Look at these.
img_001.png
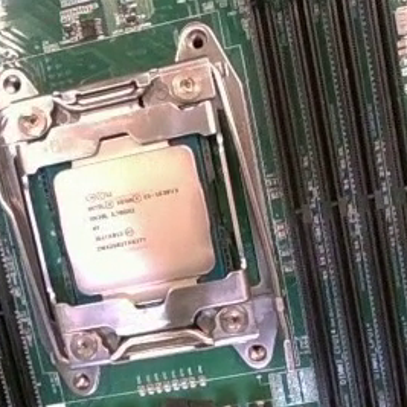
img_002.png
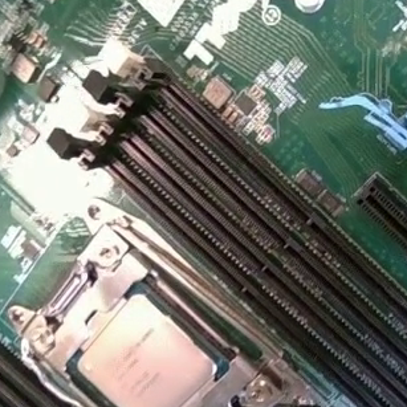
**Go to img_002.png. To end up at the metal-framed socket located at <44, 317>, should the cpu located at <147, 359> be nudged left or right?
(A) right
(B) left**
(B) left

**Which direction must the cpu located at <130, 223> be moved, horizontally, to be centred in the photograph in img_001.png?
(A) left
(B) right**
(B) right

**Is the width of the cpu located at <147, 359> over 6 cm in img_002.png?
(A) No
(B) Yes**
(A) No

